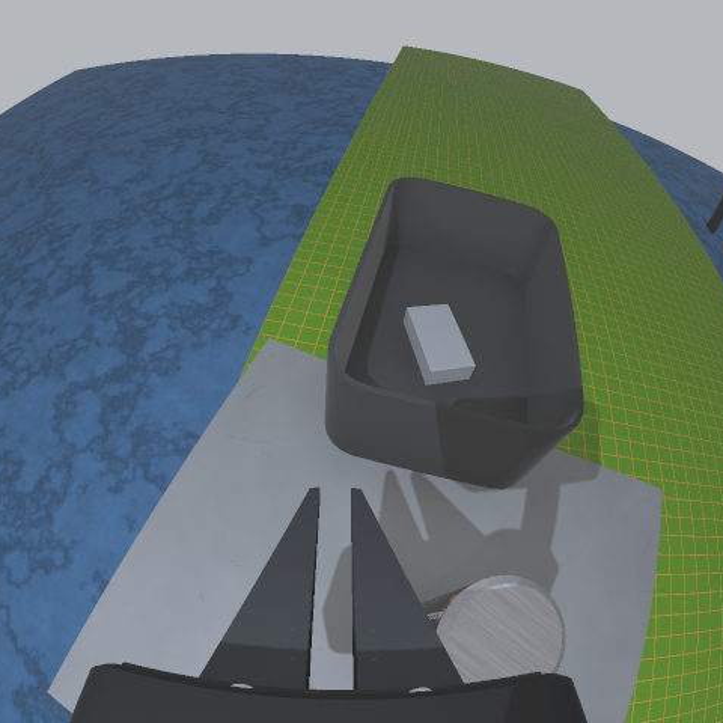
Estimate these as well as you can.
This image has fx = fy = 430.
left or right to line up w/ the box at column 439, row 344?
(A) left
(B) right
B

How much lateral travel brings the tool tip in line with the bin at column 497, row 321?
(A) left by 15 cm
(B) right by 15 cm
B

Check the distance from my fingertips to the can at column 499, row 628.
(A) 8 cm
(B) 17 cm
A

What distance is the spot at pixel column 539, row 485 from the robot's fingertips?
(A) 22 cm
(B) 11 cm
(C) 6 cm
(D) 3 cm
A

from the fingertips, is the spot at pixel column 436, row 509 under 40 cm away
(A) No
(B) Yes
B

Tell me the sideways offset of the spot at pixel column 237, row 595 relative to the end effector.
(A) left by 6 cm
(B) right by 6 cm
A

